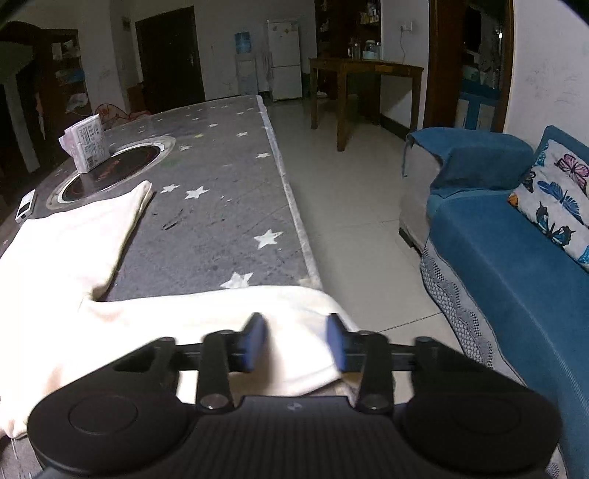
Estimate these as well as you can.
In this image, the depth of the blue sofa at pixel (515,250) is roughly 0.66 m.
From the spot at (377,311) to the blue sofa at pixel (515,250) it is 0.55 m.
The spot at (378,175) sits 1.79 m from the camera.
The range from the camera to the spot at (377,311) is 0.98 m.
The spot at (362,157) has a depth from the camera of 2.04 m.
